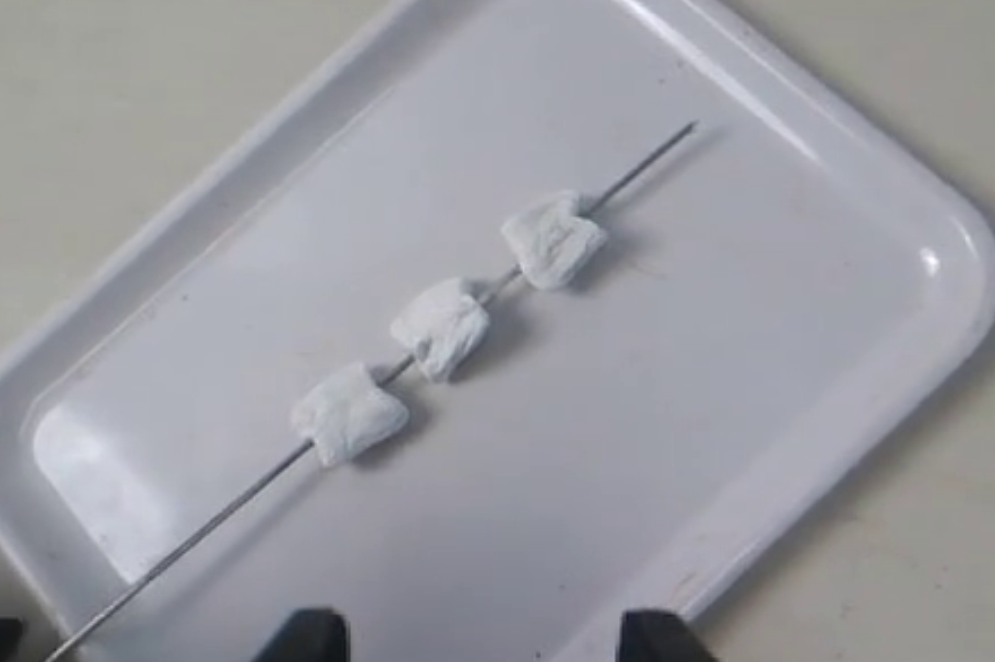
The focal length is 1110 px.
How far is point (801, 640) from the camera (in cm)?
28.8
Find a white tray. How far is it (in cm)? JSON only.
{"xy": [792, 281], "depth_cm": 30.8}
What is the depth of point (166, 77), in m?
0.366
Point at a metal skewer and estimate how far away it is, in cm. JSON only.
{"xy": [500, 283], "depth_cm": 32.4}
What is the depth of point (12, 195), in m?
0.367
